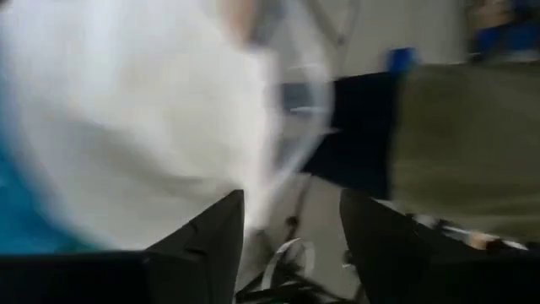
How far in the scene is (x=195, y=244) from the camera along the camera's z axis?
6.3cm

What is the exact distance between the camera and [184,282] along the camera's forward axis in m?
0.05

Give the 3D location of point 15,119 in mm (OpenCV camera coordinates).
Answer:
(-181, -25, 192)

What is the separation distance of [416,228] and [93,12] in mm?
275

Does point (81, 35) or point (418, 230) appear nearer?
point (418, 230)

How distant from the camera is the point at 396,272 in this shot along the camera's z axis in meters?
0.07

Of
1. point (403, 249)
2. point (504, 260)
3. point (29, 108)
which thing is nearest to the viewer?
point (504, 260)

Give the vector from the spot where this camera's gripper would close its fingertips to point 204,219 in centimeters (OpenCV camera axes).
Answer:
(-2.9, -0.1, -3.3)

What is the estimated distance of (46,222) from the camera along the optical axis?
21.2 cm

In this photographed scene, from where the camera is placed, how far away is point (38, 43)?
0.658 ft

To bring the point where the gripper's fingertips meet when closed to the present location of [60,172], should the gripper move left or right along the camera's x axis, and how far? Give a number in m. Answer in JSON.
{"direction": "left", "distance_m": 0.176}

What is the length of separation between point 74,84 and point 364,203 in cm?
23.6

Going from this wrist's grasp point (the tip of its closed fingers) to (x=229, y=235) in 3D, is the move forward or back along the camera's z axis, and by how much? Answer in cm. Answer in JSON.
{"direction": "back", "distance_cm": 3.3}

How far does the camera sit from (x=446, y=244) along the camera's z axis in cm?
6.3

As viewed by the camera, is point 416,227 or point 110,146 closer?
point 416,227

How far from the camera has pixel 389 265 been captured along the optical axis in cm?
7.3

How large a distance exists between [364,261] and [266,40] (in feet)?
1.09

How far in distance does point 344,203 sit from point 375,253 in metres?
0.03

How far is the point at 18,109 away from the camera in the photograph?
194mm

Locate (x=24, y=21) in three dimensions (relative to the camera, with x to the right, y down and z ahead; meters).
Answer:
(-0.176, -0.095, 0.194)

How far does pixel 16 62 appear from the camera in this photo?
193 mm

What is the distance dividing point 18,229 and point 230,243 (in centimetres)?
21.5

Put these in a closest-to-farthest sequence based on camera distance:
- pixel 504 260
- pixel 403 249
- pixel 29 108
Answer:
pixel 504 260
pixel 403 249
pixel 29 108

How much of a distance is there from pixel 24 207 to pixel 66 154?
0.05 m

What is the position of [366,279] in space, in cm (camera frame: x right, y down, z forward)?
(3.0, 3.9, 8.5)

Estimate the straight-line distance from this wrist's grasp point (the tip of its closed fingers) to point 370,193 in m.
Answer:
0.53

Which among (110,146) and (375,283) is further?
(110,146)
